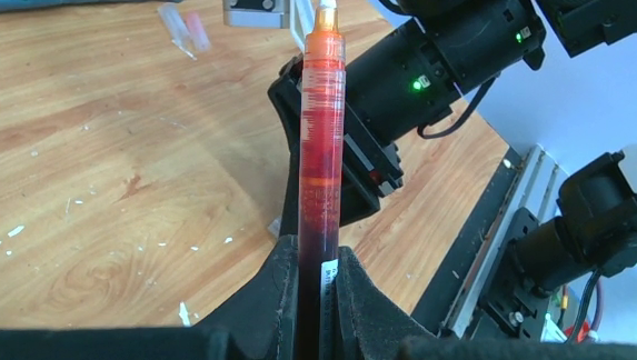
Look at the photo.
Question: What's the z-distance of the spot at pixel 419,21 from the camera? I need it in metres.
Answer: 0.266

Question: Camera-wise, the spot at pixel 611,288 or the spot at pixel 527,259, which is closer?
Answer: spot at pixel 527,259

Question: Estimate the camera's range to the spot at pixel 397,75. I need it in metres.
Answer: 0.273

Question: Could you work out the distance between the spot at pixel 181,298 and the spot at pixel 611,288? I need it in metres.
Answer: 0.571

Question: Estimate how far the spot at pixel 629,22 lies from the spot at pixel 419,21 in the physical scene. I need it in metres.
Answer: 0.103

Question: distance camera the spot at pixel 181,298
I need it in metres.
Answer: 0.286

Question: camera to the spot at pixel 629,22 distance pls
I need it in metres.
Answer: 0.236

